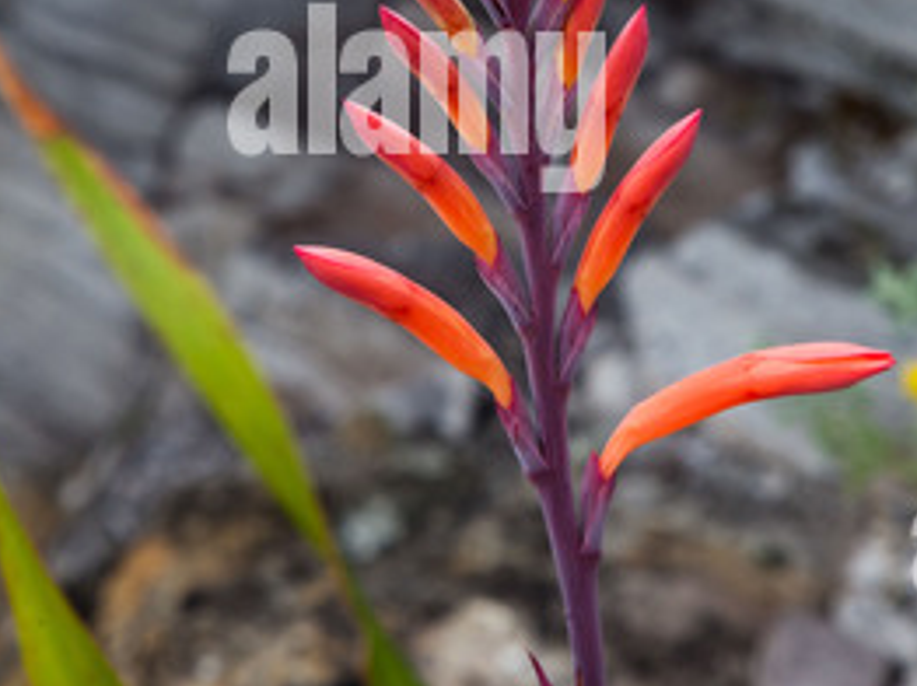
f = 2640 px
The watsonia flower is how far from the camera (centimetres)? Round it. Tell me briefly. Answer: The z-distance from the camera to the watsonia flower is 46 centimeters.
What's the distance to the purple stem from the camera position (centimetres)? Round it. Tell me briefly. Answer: From where the picture was taken, the purple stem is about 46 centimeters away.
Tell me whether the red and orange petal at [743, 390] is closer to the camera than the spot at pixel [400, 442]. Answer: yes
